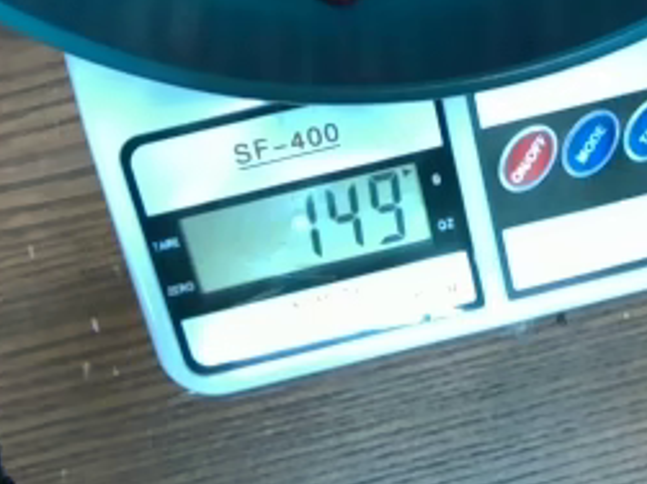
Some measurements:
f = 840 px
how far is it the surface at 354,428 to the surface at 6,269 91 mm
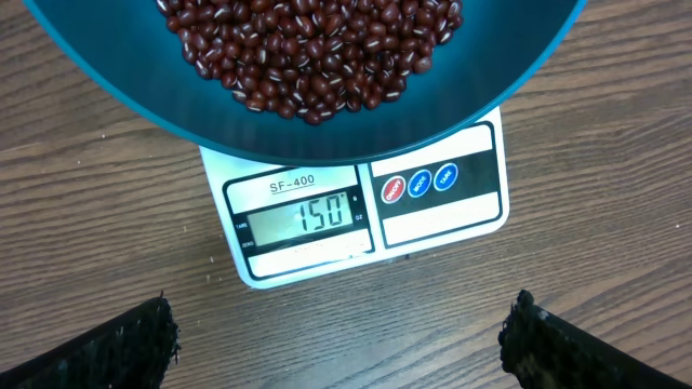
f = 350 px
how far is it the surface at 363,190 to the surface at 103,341 132 mm
